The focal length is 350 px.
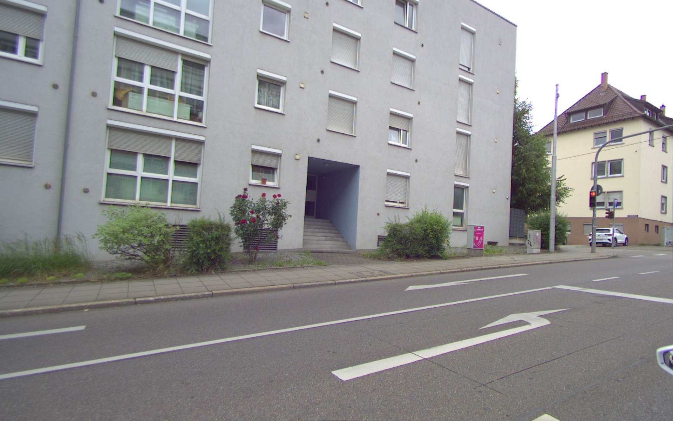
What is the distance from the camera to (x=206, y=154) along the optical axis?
464 inches

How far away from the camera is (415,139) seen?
656 inches

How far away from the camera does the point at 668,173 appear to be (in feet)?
115

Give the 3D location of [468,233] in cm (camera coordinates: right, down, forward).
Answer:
(548, 84, 1464)

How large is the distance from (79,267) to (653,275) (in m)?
15.3

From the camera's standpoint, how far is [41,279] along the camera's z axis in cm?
761

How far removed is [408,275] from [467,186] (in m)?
10.7

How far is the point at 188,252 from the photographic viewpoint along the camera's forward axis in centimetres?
915

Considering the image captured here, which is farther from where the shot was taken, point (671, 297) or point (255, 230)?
point (255, 230)

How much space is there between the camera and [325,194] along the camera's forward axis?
1741 centimetres

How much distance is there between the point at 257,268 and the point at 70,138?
647 cm

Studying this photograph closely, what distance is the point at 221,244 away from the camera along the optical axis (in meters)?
9.51

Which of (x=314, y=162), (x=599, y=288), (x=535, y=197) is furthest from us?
(x=535, y=197)

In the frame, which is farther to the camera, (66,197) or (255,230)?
(255,230)

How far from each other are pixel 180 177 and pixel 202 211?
1.27 metres

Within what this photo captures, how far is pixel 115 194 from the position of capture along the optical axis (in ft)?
34.9

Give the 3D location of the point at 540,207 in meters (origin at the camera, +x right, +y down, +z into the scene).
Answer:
(12.74, -0.33, 21.85)

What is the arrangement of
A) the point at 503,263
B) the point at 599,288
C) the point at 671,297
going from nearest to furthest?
the point at 671,297
the point at 599,288
the point at 503,263

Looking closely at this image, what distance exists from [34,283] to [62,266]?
114 centimetres

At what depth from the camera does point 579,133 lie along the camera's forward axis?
116ft

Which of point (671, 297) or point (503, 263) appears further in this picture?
point (503, 263)

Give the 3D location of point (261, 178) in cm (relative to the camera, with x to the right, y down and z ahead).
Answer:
(-286, -123, 1274)

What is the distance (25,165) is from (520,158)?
23.0 meters
